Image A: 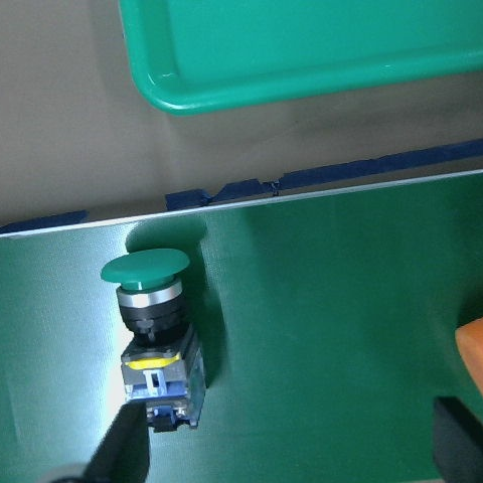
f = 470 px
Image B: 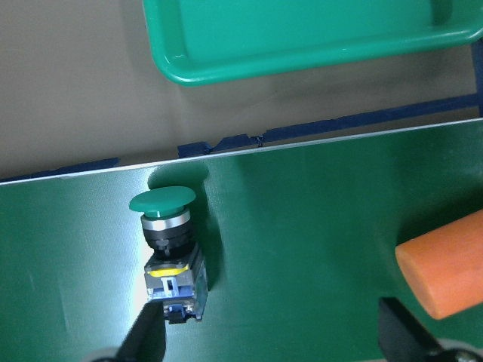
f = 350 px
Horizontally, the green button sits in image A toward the left.
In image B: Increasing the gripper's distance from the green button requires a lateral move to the right.
